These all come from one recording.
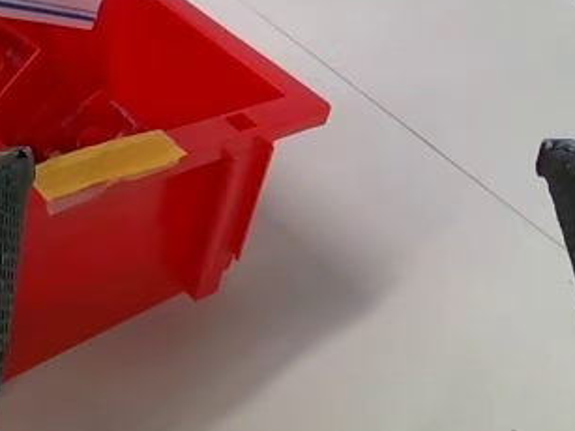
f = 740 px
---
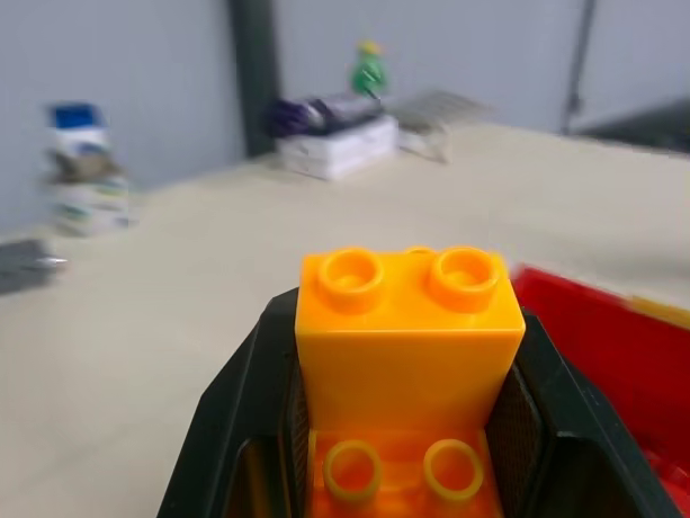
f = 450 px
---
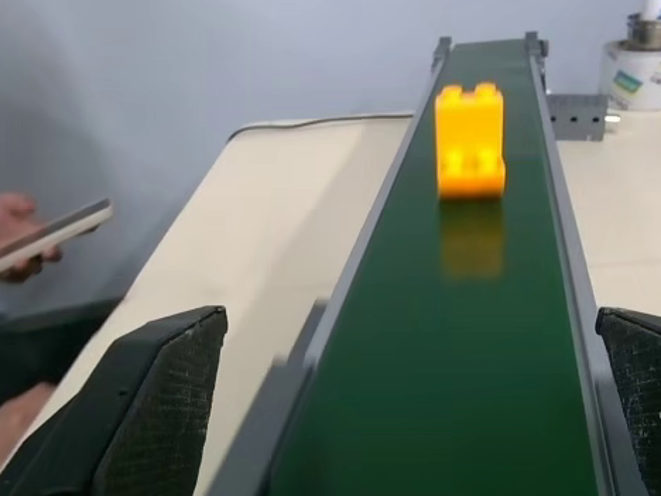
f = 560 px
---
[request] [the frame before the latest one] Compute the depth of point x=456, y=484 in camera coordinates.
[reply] About 72 mm.
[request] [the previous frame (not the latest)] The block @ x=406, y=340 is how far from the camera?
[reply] About 65 mm.
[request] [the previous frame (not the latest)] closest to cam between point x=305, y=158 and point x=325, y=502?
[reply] Point x=325, y=502.
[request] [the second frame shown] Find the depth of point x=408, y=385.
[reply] About 71 mm.
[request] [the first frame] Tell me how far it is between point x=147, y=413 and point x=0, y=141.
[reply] About 98 mm.
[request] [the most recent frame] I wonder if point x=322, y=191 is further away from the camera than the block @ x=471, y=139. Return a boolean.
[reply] True
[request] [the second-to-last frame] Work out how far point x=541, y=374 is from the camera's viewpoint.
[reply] About 66 mm.
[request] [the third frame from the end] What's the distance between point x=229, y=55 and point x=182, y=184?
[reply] About 51 mm.
